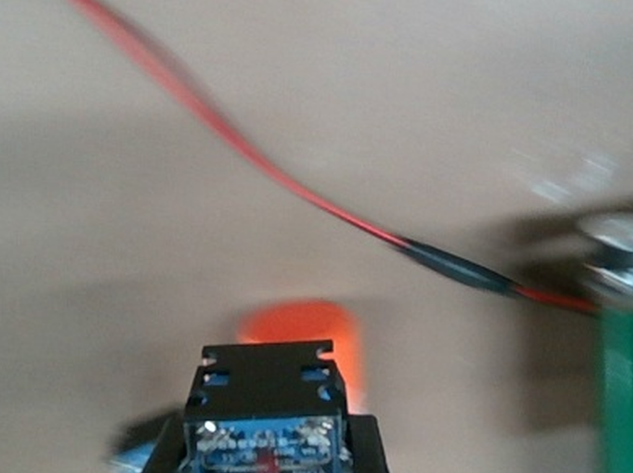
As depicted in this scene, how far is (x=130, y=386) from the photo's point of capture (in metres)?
0.29

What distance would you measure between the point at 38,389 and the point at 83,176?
0.340ft

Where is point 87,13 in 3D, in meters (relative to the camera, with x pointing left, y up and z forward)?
(0.090, 0.087, 0.241)

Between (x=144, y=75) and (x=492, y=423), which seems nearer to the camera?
(x=144, y=75)

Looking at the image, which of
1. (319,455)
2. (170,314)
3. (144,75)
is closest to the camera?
(319,455)

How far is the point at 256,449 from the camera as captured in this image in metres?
0.14

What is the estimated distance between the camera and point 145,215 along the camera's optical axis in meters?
0.27

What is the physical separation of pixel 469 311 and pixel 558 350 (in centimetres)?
5.1

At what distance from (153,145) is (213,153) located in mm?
25

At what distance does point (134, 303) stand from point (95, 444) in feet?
0.25

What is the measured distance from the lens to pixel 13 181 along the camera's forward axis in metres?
0.26

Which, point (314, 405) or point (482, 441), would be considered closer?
point (314, 405)

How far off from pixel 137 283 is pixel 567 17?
216 millimetres

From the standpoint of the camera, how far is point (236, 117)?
0.851 feet

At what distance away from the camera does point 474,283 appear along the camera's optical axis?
0.29 meters

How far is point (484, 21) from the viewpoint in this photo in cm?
25.7

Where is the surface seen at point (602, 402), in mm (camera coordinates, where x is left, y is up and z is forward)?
(-114, -66, 252)

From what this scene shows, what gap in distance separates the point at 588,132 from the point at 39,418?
11.05 inches

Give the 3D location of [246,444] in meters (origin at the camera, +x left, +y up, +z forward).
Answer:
(0.015, -0.045, 0.139)

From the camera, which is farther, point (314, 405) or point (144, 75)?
point (144, 75)

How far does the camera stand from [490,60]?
262mm

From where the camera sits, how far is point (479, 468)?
0.33 metres

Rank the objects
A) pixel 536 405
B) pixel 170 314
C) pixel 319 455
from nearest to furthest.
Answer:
1. pixel 319 455
2. pixel 170 314
3. pixel 536 405
